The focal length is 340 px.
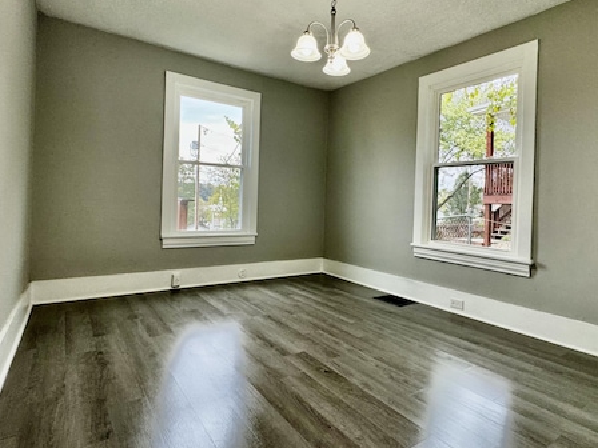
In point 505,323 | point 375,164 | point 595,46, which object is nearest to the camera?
point 595,46

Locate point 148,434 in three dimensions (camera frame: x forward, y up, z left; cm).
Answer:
(155, -90, 65)

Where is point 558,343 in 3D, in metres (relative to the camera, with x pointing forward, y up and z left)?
(2.59, -0.90, -1.99)

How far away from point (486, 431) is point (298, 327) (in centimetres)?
154

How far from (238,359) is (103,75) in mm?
3078

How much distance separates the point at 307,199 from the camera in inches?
193

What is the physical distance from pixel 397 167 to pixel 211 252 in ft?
8.04

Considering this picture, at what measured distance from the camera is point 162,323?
2.88 meters

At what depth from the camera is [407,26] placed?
2.96 metres

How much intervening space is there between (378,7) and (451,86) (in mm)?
1179

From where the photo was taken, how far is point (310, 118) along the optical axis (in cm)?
480

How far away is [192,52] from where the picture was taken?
377 centimetres

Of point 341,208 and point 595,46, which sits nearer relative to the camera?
point 595,46

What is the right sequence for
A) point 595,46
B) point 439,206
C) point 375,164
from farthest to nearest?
point 375,164 → point 439,206 → point 595,46

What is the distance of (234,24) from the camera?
10.1 feet

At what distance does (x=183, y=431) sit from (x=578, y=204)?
298cm

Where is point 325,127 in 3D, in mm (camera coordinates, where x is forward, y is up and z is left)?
(4947, 1455, -395)

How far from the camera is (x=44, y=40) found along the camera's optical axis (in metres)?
3.13

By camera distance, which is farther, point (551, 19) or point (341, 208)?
point (341, 208)

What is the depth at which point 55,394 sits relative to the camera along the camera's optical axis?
6.07 ft

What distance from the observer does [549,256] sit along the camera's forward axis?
8.74 feet

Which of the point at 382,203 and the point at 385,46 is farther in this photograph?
the point at 382,203

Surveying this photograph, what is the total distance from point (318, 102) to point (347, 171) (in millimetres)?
1147
